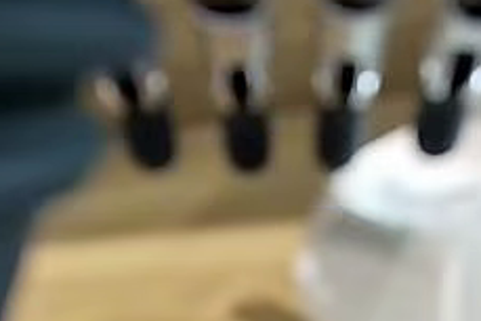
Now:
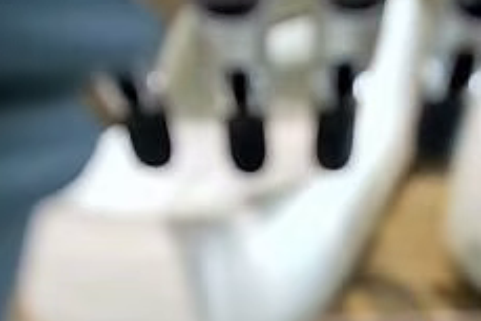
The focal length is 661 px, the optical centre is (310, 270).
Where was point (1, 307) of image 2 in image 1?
on the gripper
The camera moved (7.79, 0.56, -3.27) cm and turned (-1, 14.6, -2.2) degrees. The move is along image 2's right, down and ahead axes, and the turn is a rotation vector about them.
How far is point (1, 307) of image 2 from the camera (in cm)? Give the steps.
In image 1: it moves with the camera, so can't triangulate
Depth: about 7.2 cm
